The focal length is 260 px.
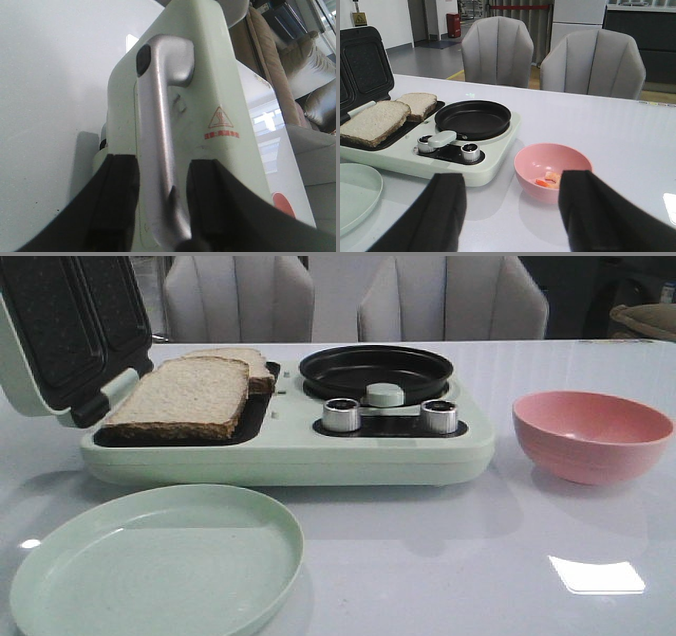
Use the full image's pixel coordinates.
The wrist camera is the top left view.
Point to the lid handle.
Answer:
(160, 142)

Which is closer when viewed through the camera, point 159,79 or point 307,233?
point 307,233

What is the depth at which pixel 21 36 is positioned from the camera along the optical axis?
1.137 feet

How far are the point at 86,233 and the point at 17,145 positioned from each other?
27.0 cm

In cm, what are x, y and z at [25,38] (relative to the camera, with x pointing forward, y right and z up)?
(35.0, -19.3, 10.2)

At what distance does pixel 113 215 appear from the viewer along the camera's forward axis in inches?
3.00

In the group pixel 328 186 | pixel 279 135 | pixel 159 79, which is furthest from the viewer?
pixel 328 186

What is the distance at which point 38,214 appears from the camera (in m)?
0.284

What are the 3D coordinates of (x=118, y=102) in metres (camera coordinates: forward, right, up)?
(0.235, -0.046, 0.011)

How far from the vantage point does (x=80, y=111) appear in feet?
1.214

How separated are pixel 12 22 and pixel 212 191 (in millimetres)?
368

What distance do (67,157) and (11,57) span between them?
14.3cm

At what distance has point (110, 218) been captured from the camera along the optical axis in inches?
2.95

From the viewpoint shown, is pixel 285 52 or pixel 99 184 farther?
pixel 285 52

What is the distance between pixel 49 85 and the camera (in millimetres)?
350

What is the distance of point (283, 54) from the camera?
6.297 feet

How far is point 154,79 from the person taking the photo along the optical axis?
122mm

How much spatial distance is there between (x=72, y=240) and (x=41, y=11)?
1.323ft
